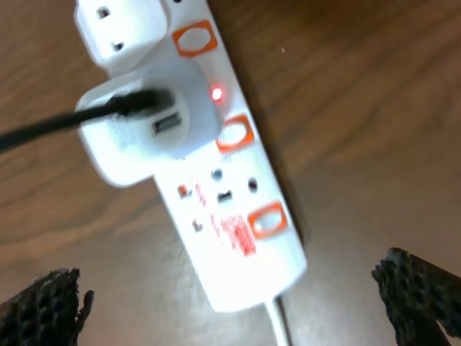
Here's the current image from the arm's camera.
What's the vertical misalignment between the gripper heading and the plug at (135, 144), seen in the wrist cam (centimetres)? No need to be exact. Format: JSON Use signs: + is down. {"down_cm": -2}
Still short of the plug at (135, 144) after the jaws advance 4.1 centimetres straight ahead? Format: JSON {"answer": true}
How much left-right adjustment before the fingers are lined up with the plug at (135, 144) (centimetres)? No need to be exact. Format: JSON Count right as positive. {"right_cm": -4}
